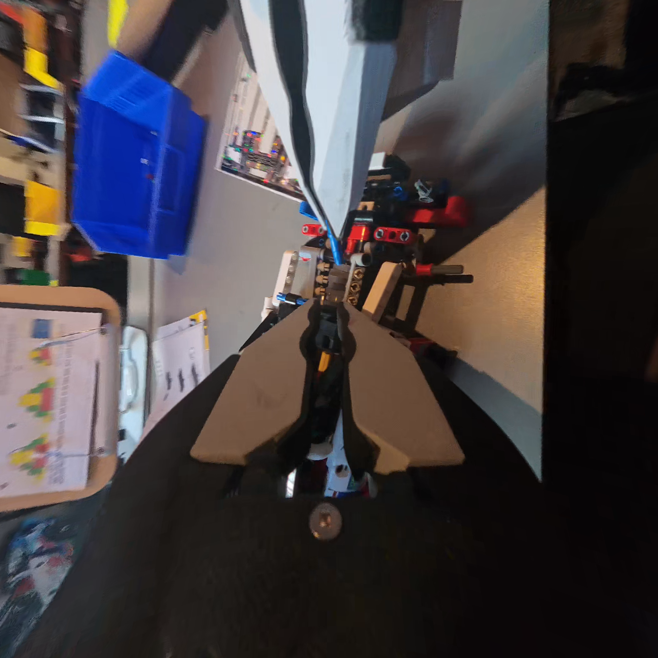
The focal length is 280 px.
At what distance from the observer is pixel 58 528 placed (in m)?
0.47

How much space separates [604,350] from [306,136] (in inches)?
7.01

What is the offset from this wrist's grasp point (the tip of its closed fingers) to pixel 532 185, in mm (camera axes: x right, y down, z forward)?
(98, -54, -19)

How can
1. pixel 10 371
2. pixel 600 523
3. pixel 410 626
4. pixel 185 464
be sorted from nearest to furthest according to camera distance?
pixel 410 626 < pixel 185 464 < pixel 600 523 < pixel 10 371

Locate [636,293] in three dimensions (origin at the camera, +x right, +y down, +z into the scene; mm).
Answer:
(157, -18, 141)

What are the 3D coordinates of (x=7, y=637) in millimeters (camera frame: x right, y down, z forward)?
(-508, 487, 436)

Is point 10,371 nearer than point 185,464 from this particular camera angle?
No

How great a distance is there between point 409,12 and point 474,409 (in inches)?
4.63

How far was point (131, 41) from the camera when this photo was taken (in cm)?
37.3

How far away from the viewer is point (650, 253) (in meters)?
0.14

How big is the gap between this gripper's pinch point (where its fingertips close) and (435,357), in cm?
6.7

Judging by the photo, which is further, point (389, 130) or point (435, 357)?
point (389, 130)

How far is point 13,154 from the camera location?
468.6cm

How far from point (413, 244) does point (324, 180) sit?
0.239 ft

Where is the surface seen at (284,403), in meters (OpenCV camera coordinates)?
(-0.012, 0.021, 0.078)

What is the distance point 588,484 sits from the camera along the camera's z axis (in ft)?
0.44

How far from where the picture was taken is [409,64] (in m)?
0.09

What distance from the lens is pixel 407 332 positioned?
174mm

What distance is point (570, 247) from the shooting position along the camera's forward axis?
156 millimetres

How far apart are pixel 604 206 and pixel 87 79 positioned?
0.84 metres

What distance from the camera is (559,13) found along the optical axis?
0.65 m

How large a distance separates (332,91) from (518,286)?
118 millimetres

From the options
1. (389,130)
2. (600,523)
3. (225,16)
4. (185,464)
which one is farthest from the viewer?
(225,16)

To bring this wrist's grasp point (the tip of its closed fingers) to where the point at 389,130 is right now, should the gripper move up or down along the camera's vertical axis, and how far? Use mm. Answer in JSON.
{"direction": "up", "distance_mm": 118}

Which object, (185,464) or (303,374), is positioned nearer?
(185,464)

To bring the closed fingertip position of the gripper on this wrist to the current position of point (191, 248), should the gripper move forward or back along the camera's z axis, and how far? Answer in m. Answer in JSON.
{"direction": "forward", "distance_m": 0.251}

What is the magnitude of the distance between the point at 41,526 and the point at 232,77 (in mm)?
728
